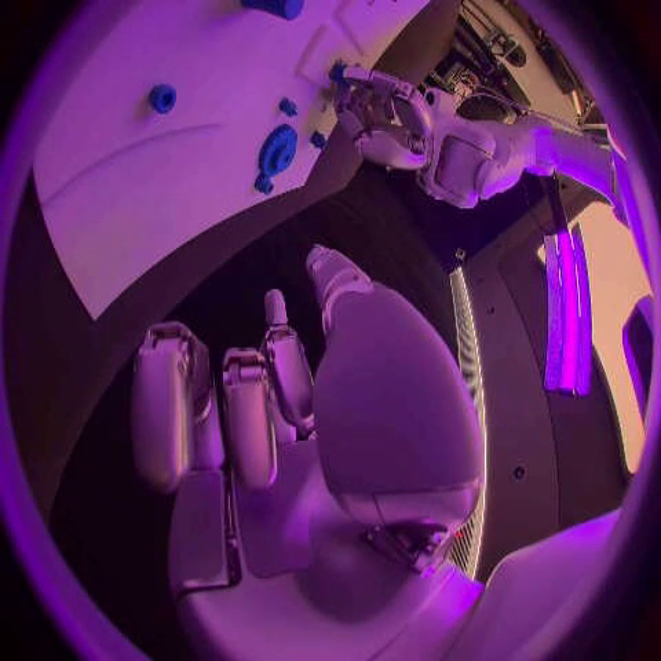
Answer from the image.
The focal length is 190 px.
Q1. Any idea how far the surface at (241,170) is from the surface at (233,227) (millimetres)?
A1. 101mm.

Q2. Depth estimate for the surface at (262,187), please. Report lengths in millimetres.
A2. 211mm.

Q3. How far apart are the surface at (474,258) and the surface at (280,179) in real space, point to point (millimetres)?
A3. 3182mm.

